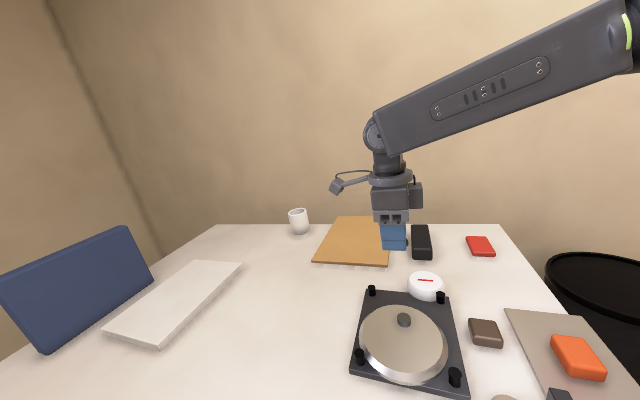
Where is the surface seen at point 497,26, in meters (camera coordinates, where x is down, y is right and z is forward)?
(-0.588, 0.602, 0.776)

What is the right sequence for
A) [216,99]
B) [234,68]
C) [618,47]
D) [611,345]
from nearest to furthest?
[618,47], [611,345], [234,68], [216,99]

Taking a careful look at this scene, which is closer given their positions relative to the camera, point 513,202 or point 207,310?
point 207,310

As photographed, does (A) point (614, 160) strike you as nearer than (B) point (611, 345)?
No

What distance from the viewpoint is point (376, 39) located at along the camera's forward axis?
0.900m

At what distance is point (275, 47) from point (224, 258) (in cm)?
95.4

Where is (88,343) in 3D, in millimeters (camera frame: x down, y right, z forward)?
(394, -636, 628)

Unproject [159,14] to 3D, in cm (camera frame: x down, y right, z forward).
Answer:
(-94.1, -81.4, 116.0)

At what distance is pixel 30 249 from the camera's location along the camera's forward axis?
1.271 metres

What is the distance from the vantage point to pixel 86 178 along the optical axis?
150.4 centimetres

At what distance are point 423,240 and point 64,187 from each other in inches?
79.89

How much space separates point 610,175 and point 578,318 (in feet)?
2.358

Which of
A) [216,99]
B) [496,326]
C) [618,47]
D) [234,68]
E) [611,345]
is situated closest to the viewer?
[618,47]

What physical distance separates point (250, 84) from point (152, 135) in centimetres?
83.0

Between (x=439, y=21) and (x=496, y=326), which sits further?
(x=439, y=21)

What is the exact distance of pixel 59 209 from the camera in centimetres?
138.3

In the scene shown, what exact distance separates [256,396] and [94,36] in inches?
79.27

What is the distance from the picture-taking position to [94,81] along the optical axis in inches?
58.06

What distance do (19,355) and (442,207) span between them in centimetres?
150.6

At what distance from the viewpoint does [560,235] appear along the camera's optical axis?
94.0cm

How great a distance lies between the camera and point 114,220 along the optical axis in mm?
1637

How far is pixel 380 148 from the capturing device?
304 mm

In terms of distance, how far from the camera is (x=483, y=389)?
1.249 feet
